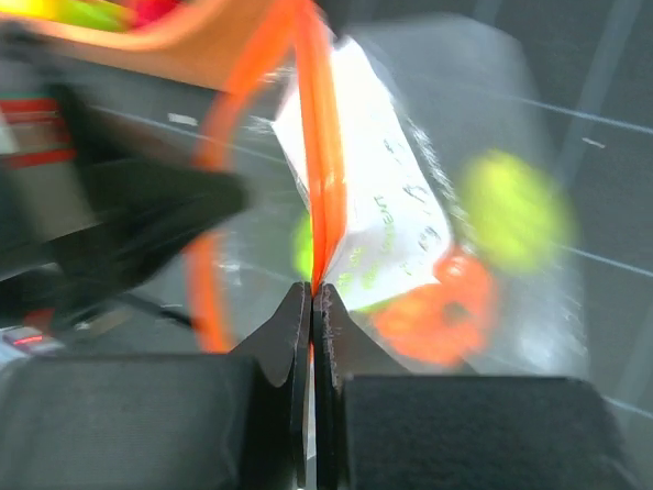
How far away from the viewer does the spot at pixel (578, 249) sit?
approximately 35.9cm
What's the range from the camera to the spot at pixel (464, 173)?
approximately 37.7cm
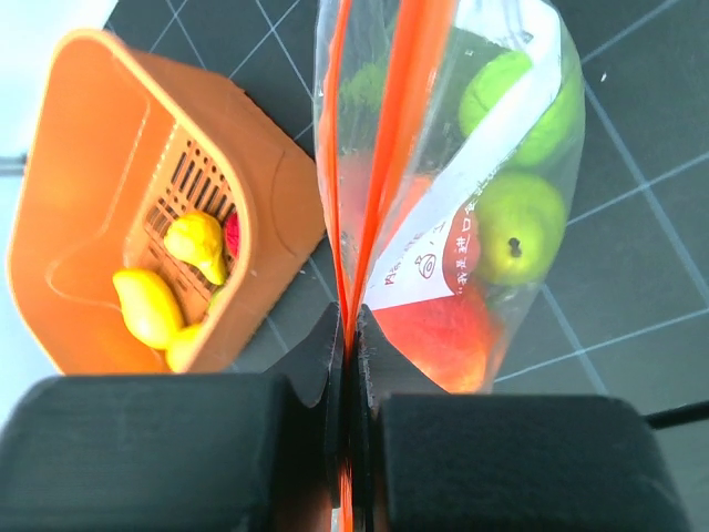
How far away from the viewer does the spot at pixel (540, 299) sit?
approximately 39.1cm
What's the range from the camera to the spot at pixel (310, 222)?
approximately 41.6cm
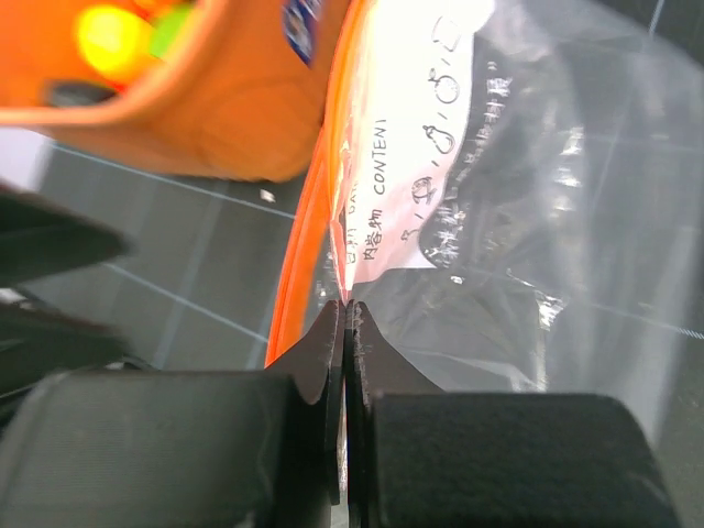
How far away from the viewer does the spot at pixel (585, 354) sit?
approximately 26.5cm
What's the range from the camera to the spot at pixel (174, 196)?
approximately 45.1cm
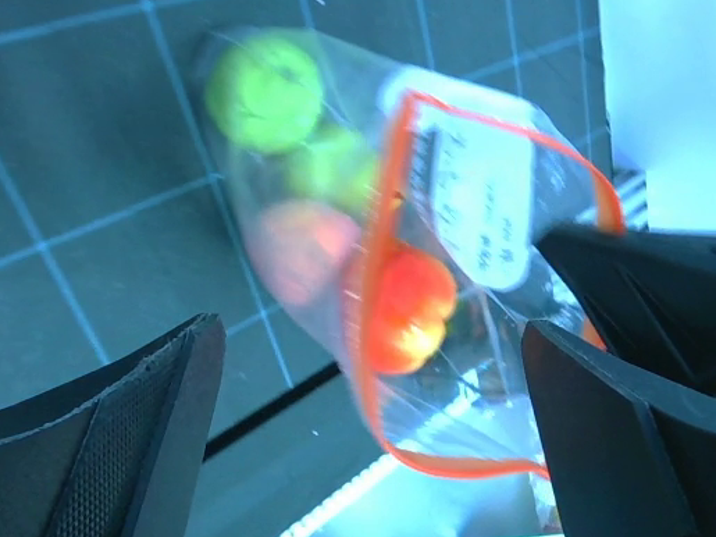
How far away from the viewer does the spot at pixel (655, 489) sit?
approximately 7.7cm
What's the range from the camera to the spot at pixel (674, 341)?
approximately 19.9cm
